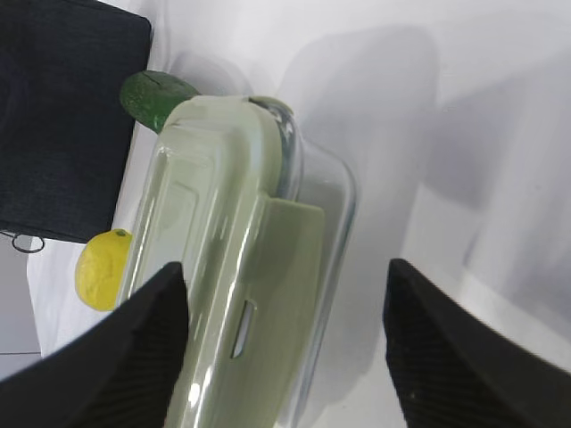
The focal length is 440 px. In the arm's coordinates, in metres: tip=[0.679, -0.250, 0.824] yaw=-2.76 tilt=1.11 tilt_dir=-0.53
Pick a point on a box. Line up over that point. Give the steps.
Box: at (242, 268)
Going straight down, the gripper lands at: (410, 305)
Offset right in the image ≈ -0.020 m
Offset up in the image ≈ 0.009 m
Image right, in the arm's axes = (cos(yaw), sin(yaw)) = (cos(-2.76), sin(-2.76)) = (-0.928, -0.372)
Image up, in the arm's axes = (-sin(yaw), cos(yaw)) = (0.372, -0.928)
Move = offset right × image right + offset up × image up = -0.020 × (-0.928, -0.372) + 0.009 × (0.372, -0.928) = (0.022, -0.001) m
New position = tip + move = (0.679, -0.250) + (0.022, -0.001) = (0.701, -0.251) m
Length of the move = √(0.022² + (-0.001)²) = 0.022 m
Lined up before the move (within 0.02 m)? 0.022 ≥ 0.02, so no
